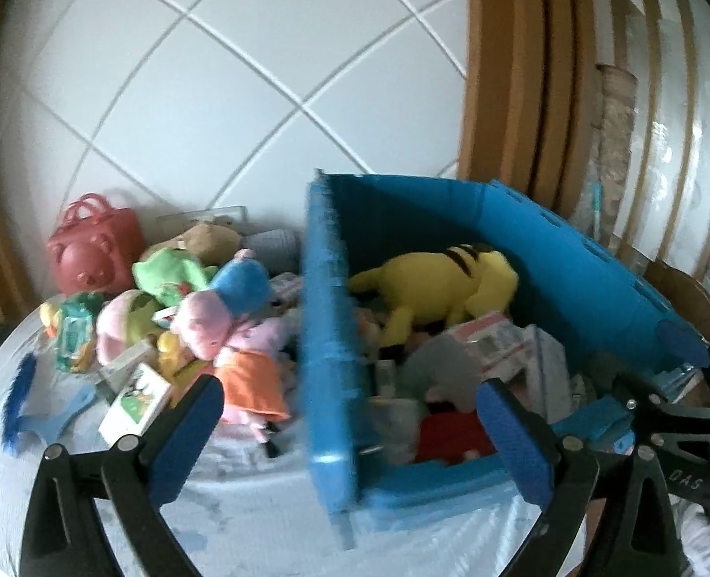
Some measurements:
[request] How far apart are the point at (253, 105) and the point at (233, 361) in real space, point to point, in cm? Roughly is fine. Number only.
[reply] 60
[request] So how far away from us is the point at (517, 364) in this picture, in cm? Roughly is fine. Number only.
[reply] 28
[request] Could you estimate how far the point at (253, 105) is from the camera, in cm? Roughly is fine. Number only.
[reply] 63
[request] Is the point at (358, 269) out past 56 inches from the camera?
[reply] no
